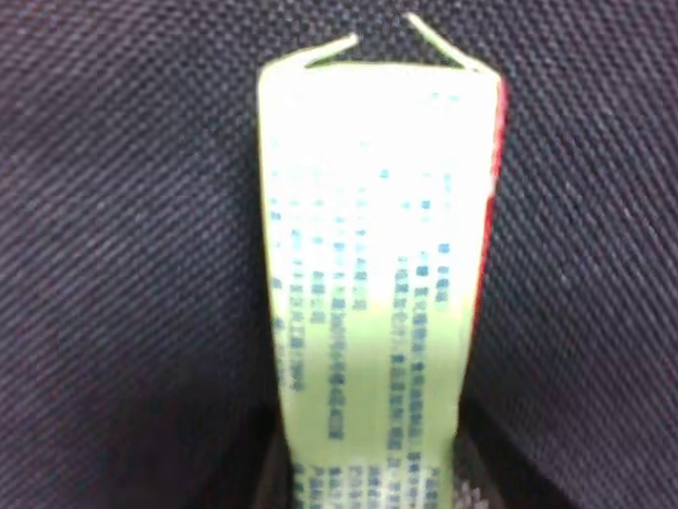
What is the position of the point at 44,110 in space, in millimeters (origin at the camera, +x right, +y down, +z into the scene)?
(-48, -23, 124)

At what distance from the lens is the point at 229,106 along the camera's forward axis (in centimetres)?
12.5

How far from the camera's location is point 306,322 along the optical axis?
0.113 meters

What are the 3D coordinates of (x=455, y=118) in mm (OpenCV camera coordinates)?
(16, -18, 103)

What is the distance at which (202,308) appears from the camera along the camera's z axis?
0.138m

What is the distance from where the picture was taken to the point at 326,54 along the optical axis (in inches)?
4.82

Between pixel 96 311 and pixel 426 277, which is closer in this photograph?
pixel 426 277

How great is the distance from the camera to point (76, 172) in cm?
12.8

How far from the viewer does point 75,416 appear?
0.473 ft

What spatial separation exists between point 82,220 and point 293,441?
0.171 ft

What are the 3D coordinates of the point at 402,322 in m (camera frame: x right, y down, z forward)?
(0.009, 0.010, 0.113)

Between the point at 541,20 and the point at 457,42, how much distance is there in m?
0.014

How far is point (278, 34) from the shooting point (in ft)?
0.398

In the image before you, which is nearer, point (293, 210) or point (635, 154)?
point (293, 210)

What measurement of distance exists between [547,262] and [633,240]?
0.015m

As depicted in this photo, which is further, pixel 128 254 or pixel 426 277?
pixel 128 254

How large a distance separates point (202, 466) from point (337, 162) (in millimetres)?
73

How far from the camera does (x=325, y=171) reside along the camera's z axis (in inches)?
4.12

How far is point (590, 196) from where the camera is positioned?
134 millimetres

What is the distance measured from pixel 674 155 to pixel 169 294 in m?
0.091
